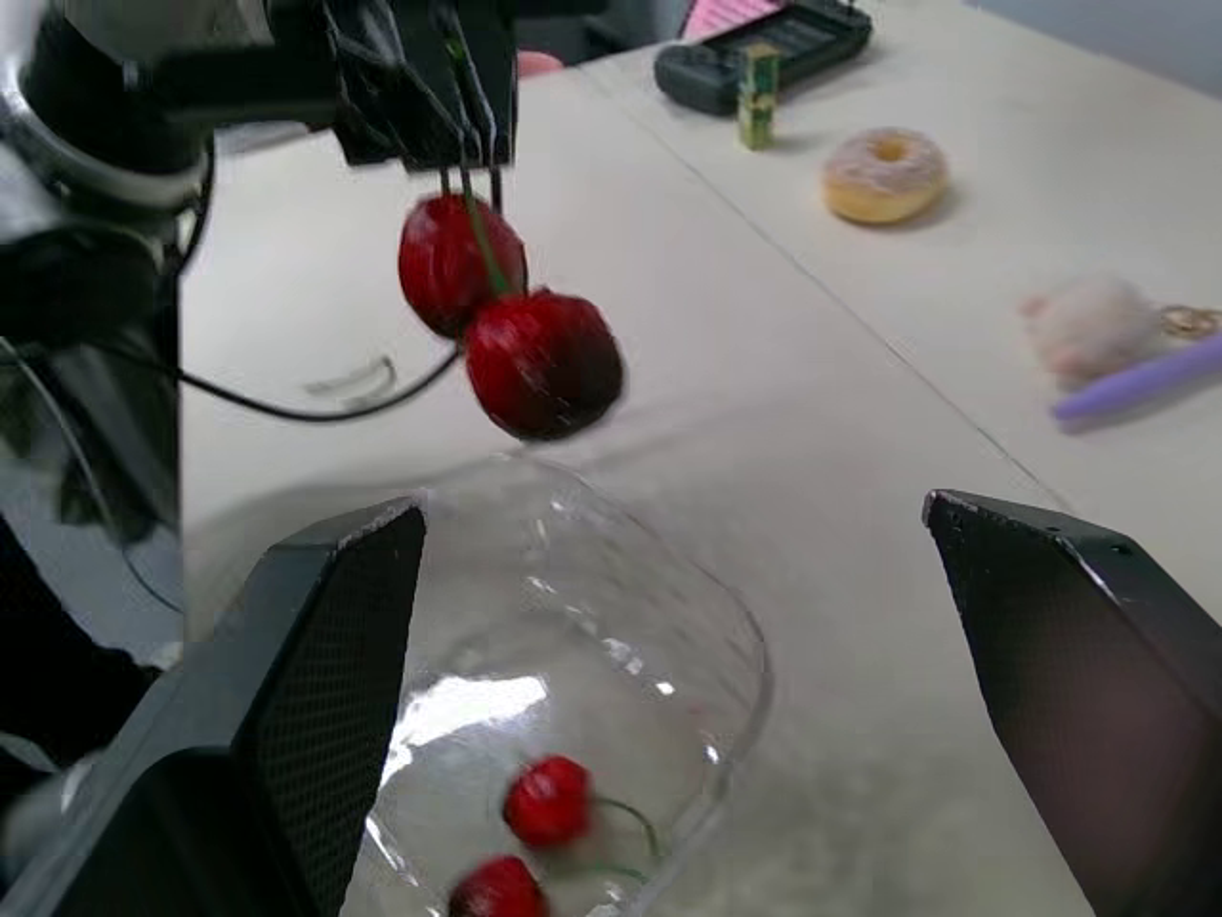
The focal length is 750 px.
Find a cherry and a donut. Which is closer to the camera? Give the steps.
Cherry: at (545, 367), depth ≈ 12.7 cm
Donut: at (888, 172), depth ≈ 47.7 cm
Depths: 12.7 < 47.7
Closer to the camera: cherry
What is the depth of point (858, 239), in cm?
48.4
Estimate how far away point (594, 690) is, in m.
0.296
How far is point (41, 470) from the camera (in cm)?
104.4
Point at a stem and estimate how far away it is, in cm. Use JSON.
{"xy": [613, 803], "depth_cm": 26.6}
